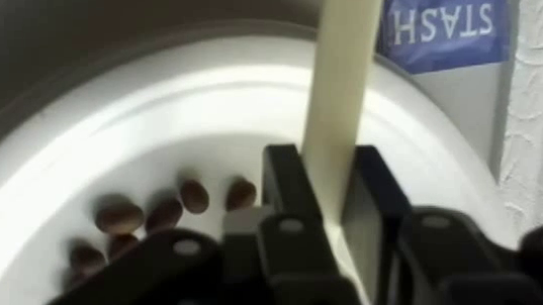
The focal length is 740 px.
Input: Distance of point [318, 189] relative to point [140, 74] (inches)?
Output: 2.0 inches
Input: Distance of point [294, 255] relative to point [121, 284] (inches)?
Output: 1.1 inches
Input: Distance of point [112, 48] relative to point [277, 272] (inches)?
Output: 3.9 inches
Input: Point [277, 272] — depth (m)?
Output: 0.114 meters
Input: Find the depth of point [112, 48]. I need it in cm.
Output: 19.1 centimeters
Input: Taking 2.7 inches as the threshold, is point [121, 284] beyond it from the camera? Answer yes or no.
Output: Yes
